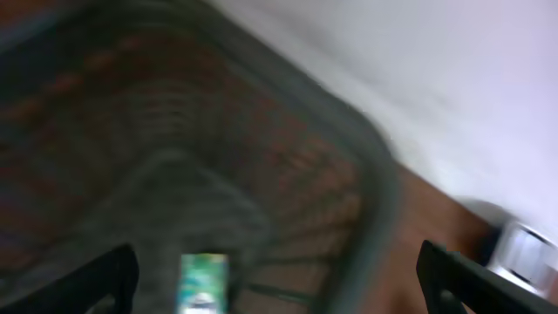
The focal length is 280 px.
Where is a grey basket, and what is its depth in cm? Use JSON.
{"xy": [169, 129], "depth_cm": 38.9}
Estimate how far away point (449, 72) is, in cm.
41.4
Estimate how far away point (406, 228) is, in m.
0.537
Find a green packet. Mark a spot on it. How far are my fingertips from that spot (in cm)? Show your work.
Where the fingertips would meet: pixel (277, 257), depth ≈ 9.5 cm
Green packet: pixel (202, 284), depth ≈ 35.2 cm
Ahead = object depth − fingertip depth = 35.2 − 9.5 = 25.7 cm
Right of the fingertips ≈ -9.5 cm
Down from the fingertips ≈ 12.5 cm
Total distance = √(ahead² + right² + down²) = √(25.7² + (-9.5)² + 12.5²) = 30.1 cm
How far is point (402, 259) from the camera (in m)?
0.508
